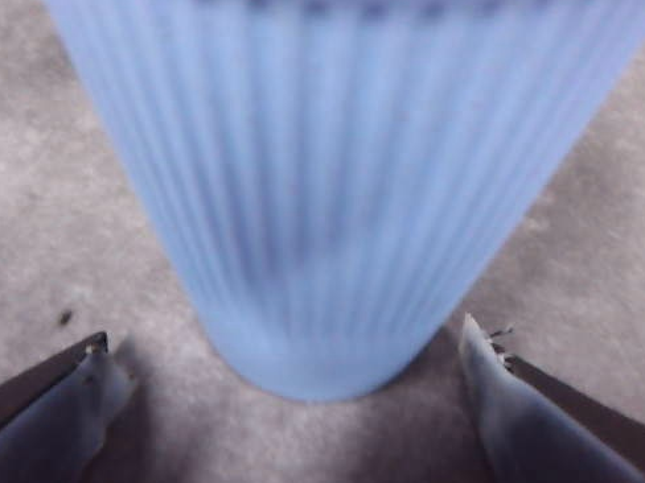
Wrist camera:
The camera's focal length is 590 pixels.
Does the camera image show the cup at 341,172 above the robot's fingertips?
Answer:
yes
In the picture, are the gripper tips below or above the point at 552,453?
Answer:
above
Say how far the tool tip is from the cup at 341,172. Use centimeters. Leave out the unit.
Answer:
8.3
